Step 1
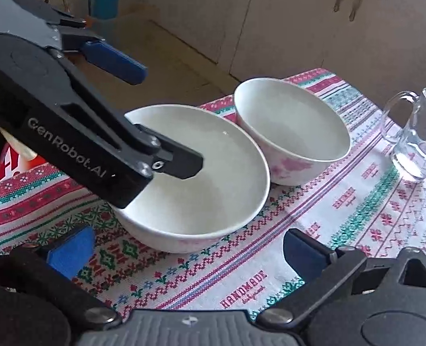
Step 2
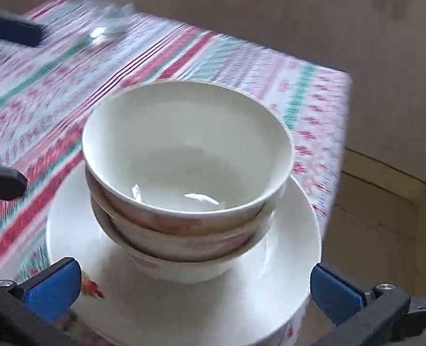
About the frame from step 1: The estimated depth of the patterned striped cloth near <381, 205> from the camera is 27.8cm.
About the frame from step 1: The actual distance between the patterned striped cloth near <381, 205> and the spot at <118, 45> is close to 147.1cm.
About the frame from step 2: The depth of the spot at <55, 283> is 10.8cm.
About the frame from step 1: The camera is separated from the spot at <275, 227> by 23.3cm.
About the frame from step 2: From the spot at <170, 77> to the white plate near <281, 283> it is 30.6cm.
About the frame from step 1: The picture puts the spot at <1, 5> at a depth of 10.4cm.
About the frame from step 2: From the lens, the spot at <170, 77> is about 43.5cm away.
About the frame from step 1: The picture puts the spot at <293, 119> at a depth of 28.8cm.
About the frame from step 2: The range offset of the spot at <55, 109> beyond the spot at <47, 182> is 7.3cm.
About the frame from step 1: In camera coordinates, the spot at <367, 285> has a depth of 8.2cm.
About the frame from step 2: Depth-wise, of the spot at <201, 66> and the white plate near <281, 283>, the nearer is the white plate near <281, 283>.
